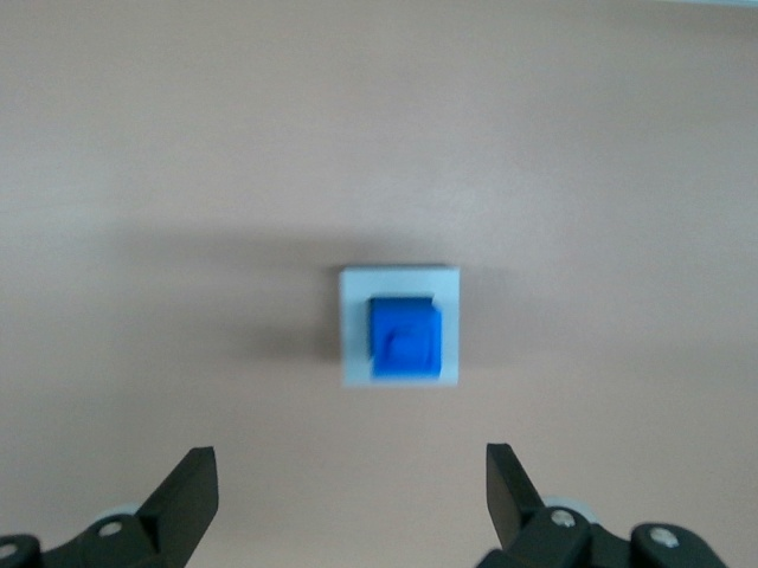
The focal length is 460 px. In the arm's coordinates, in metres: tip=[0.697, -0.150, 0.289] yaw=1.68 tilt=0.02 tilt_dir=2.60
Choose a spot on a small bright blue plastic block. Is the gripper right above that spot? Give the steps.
Small bright blue plastic block: at (406, 324)
Spot straight below the gripper: (369, 326)
Error right in the picture ≈ 0.028 m
Error up in the picture ≈ 0.004 m
Picture right, in the arm's axes = (cos(yaw), sin(yaw)) = (cos(1.68), sin(1.68)) = (-0.109, 0.994)
Picture up, in the arm's axes = (-sin(yaw), cos(yaw)) = (-0.994, -0.109)
Move = error right × picture right + error up × picture up = 0.028 × (-0.109, 0.994) + 0.004 × (-0.994, -0.109) = (-0.007, 0.027) m
Goal = tip + move = (0.697, -0.150) + (-0.007, 0.027) = (0.690, -0.123) m
Distance to move = √((-0.007)² + 0.027²) = 0.028 m
Lined up (within 0.02 m)? 0.028 ≥ 0.02, so no
